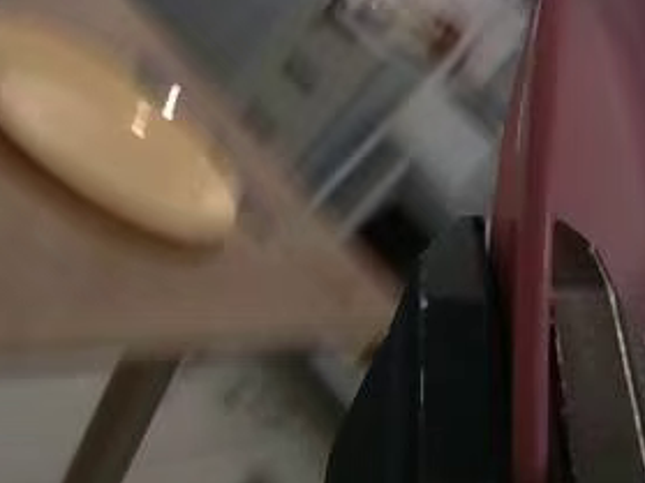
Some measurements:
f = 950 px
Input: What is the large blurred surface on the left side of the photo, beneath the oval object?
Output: It is the top of a brown table.
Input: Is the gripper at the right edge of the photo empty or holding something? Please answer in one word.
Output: Holding
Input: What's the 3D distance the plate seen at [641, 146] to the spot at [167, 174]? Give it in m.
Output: 0.449
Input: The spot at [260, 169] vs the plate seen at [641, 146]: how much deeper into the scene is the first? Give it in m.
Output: 0.632
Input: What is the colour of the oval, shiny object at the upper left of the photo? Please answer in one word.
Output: Yellow
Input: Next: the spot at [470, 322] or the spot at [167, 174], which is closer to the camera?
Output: spot at [470, 322]
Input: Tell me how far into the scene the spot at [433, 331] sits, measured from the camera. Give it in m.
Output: 0.079
